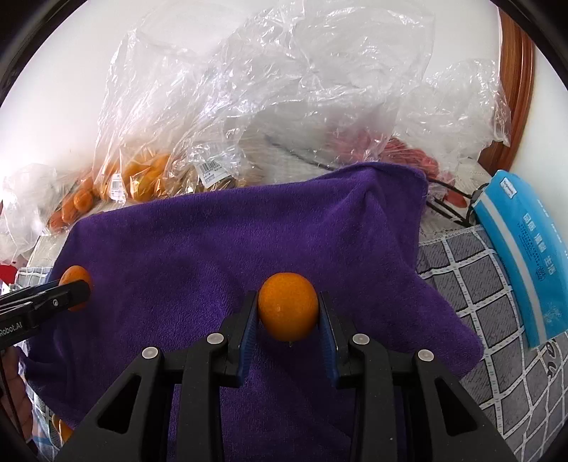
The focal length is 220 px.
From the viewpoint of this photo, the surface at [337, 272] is 14.6 centimetres away.
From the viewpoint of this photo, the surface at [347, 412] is 8.9 centimetres away.
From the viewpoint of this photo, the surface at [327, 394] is 9.8 centimetres away.
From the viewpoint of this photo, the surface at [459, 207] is 18.0 centimetres away.
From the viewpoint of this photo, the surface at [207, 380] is 5.3 centimetres away.
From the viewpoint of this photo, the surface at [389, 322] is 10.6 centimetres away.
